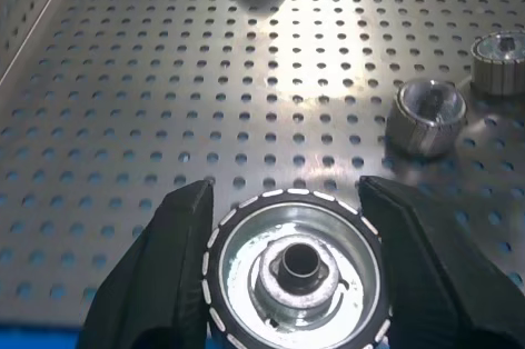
the metal roller near (428,115) width, estimated	3.5 centimetres
the metal roller near (428,115) depth estimate	23.2 centimetres
